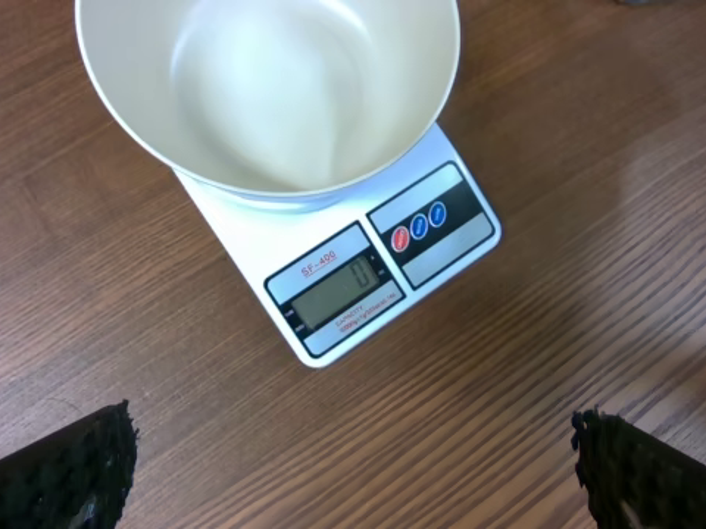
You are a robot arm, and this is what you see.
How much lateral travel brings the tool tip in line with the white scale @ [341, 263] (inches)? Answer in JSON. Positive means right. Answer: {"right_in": -0.6}
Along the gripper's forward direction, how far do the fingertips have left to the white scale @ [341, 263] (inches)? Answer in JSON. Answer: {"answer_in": 7.2}
